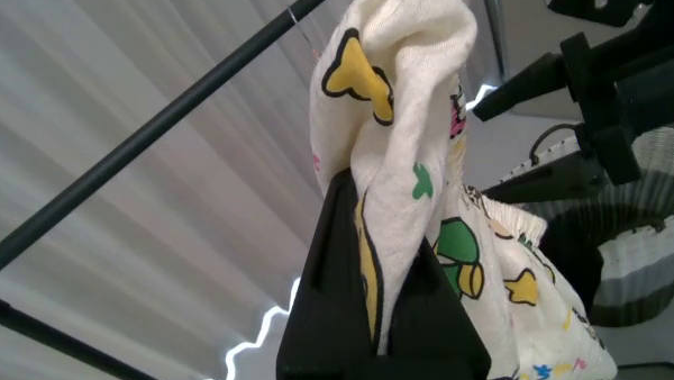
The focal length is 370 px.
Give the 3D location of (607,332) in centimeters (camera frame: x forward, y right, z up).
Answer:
(102.5, 74.5, -39.3)

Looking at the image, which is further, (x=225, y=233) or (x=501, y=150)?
(x=501, y=150)

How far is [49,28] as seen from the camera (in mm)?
728

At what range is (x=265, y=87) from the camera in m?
1.049

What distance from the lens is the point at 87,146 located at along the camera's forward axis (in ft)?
2.747

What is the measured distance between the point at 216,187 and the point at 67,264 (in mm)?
417

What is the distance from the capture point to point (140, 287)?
1045 mm

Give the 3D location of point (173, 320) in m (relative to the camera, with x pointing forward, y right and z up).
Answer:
(1.148, -0.520, -0.416)

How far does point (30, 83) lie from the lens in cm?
74.0

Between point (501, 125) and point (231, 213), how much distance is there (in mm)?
1324

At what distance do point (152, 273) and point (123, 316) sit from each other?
0.146 meters

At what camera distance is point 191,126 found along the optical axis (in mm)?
972

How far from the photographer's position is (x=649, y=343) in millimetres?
975

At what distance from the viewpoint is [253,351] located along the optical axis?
1384mm

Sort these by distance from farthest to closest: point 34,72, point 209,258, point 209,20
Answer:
point 209,258 > point 209,20 > point 34,72

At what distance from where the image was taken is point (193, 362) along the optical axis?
123.3 centimetres

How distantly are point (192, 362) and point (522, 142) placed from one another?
1.602 m

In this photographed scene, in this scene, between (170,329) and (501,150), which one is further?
(501,150)

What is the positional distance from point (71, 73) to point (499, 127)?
65.40 inches

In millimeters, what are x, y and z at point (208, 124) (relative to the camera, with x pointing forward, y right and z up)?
(994, -353, 179)

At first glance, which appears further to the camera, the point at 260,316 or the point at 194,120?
the point at 260,316

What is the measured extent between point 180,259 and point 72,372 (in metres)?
0.409

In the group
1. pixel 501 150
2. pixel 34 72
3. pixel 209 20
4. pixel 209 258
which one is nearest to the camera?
pixel 34 72
